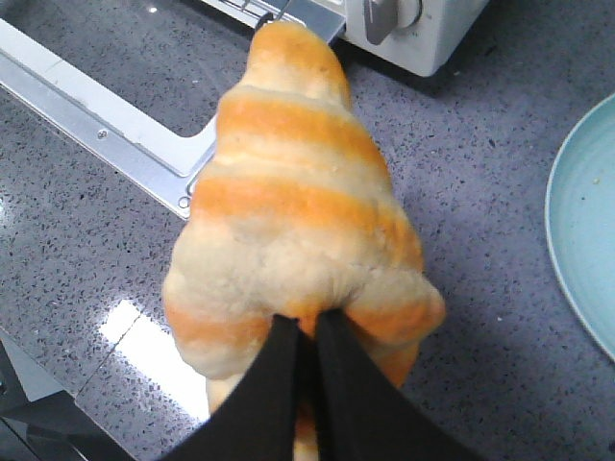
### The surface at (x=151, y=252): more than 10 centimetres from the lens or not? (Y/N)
Y.

